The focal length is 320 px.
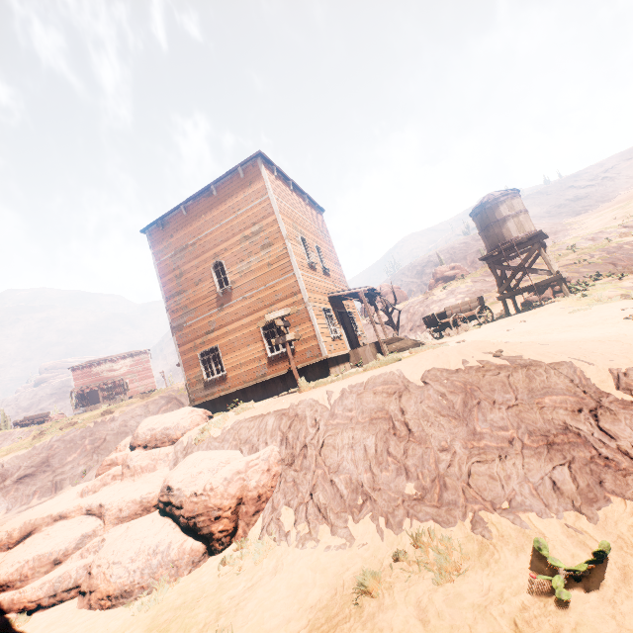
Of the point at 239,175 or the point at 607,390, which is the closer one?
the point at 607,390

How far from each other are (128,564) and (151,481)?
122 inches

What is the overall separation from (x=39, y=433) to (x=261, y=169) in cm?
3631

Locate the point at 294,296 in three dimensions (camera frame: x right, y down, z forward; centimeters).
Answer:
(-101, -92, 1433)

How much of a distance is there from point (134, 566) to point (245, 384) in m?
9.07

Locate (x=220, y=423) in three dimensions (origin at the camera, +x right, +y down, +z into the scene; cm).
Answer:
(-294, 327, 964)

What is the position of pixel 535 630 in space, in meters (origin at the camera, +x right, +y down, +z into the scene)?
(2.02, 2.89, 2.91)

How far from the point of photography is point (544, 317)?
13875mm

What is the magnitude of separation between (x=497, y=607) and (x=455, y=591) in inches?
20.3

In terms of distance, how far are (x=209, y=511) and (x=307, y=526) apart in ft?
6.87

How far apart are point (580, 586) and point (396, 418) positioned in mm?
3444

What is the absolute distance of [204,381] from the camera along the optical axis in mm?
16109

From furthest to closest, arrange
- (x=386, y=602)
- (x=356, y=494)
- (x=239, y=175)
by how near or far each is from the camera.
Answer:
(x=239, y=175)
(x=356, y=494)
(x=386, y=602)

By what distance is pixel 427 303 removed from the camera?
33.9m

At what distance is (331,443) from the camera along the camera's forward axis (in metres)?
6.93

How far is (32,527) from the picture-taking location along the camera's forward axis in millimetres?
8141

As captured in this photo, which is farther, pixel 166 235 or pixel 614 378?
pixel 166 235

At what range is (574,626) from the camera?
113 inches

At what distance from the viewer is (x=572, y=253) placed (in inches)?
1127

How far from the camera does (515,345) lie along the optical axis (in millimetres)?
6723

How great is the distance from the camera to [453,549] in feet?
13.4

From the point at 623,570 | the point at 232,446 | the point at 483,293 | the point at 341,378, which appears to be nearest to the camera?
the point at 623,570
